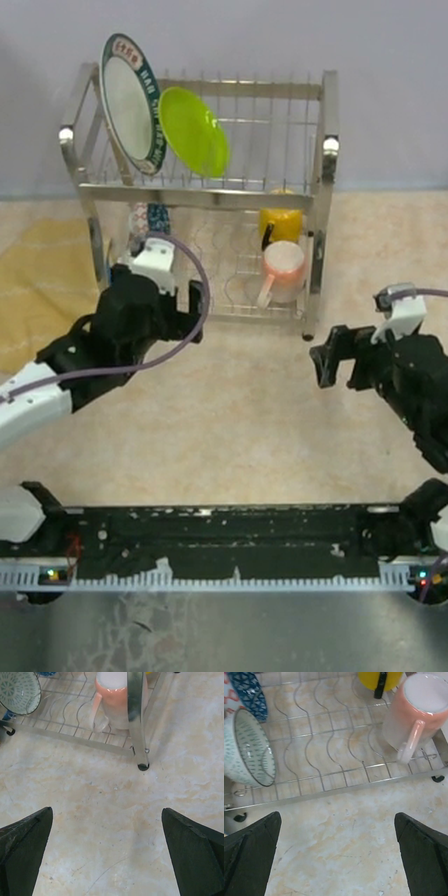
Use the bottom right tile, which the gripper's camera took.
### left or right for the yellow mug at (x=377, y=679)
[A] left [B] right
B

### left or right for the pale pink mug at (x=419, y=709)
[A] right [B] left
A

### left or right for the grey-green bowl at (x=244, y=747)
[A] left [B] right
A

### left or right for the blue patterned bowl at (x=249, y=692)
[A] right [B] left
B

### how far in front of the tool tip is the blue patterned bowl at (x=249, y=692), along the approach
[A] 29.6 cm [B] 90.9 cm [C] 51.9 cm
A

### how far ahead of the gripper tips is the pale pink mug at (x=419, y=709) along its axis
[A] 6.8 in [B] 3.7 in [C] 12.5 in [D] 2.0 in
A

